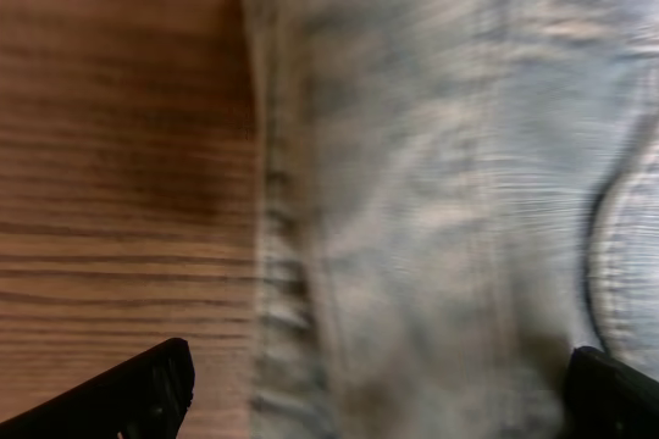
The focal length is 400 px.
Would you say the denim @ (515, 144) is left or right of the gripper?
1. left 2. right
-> 2
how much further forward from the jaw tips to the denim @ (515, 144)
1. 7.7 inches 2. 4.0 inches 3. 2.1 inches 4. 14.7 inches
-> 3
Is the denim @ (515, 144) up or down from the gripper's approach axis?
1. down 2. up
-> 2
